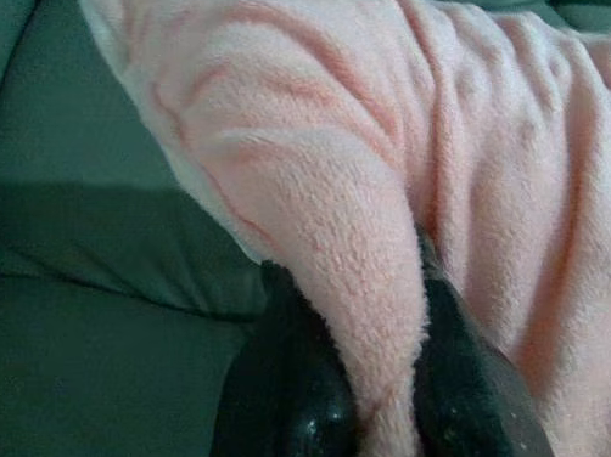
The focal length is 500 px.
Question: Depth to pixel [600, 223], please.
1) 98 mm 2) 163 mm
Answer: 1

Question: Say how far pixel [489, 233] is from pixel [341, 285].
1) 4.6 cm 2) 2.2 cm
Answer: 1

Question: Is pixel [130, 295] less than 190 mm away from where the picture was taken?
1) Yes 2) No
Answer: 2

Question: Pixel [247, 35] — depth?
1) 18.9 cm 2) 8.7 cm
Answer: 2

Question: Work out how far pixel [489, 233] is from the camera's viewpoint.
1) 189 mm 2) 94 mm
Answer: 2

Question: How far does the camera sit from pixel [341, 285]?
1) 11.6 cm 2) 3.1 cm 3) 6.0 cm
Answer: 3

